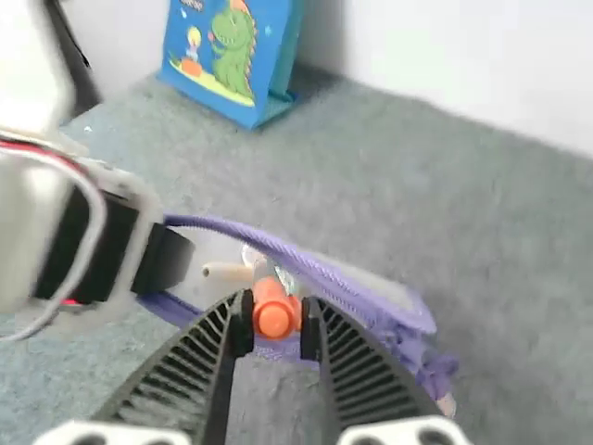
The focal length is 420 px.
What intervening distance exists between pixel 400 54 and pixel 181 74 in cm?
27.3

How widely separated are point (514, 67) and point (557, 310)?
0.230 meters

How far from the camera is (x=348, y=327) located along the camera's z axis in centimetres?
11.2

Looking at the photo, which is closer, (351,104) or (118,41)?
(351,104)

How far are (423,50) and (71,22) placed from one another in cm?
90.2

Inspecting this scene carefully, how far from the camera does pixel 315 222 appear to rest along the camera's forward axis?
395 mm

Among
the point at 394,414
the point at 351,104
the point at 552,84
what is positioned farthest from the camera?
the point at 351,104

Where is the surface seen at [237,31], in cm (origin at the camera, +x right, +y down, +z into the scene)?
(-7.7, -21.6, 47.2)

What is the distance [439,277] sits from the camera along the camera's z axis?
1.123 ft

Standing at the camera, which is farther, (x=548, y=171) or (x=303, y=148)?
(x=303, y=148)

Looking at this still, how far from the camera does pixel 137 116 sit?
0.544 metres

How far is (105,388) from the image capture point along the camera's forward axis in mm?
316

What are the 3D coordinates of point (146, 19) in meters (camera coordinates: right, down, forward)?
(-0.293, -0.375, 0.771)

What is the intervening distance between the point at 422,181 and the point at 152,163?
0.300 metres

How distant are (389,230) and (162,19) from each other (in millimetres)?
601

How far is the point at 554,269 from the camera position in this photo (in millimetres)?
334

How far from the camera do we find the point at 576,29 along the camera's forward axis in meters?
0.346

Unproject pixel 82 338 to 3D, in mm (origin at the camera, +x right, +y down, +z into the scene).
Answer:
(-185, 95, 346)

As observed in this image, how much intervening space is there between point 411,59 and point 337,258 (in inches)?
9.86

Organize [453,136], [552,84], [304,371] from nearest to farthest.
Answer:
[304,371]
[552,84]
[453,136]

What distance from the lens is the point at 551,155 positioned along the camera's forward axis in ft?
1.351

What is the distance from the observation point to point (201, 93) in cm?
51.9

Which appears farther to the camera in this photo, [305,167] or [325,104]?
[325,104]
